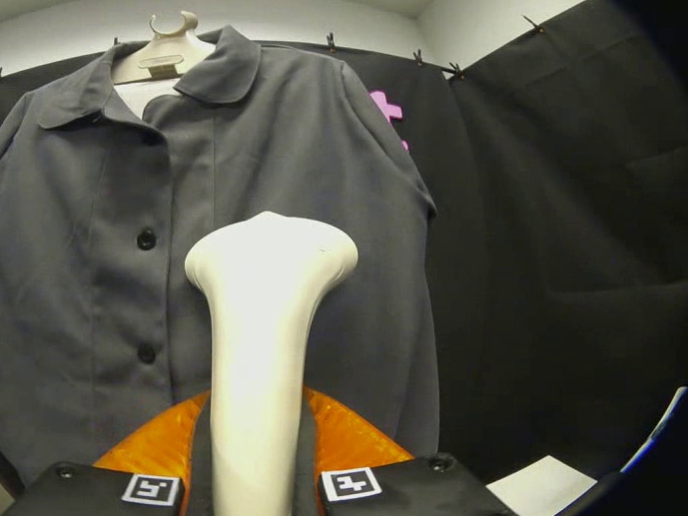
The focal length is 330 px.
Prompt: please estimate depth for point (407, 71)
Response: 1.063 metres

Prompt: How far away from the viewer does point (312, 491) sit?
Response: 0.066 metres

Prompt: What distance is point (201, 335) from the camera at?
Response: 0.210 metres

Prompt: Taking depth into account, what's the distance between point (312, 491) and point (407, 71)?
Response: 1.363 metres

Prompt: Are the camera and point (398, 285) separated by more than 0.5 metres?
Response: no

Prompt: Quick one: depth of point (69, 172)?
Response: 0.194 metres

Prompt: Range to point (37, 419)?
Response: 0.148 metres

